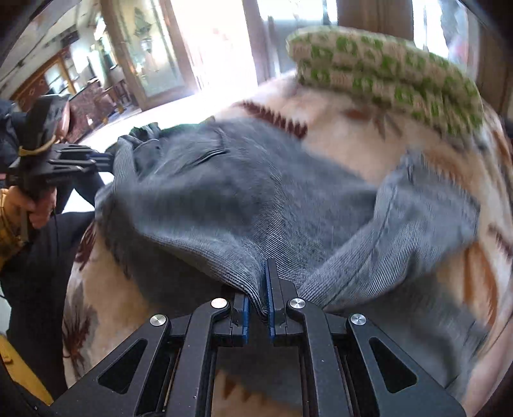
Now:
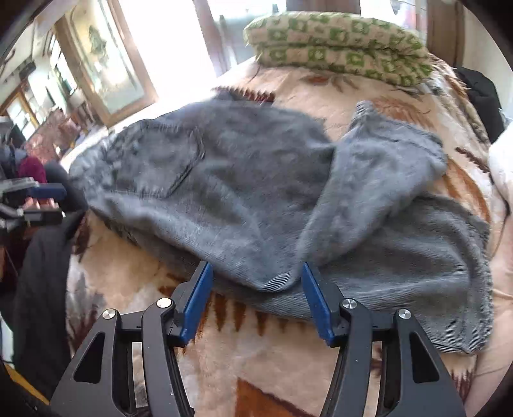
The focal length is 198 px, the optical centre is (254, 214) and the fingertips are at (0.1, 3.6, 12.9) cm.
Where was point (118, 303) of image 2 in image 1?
[108, 328]
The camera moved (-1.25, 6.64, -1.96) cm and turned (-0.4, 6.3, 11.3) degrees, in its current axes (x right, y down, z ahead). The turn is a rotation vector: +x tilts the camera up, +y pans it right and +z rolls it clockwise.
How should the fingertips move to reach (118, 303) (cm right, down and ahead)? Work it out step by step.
In image 1: (108, 328)
Lens distortion: too large to triangulate
Depth by eye ~ 15.5 cm
Right of the camera ~ -14.3 cm
Down from the camera ~ 9.4 cm
Offset = (right, down, depth) - fingertips = (-14.3, 9.4, 15.5) - (0.1, 3.6, 12.9) = (-14.4, 5.8, 2.6) cm
Would closing now pinch that exact spot? no
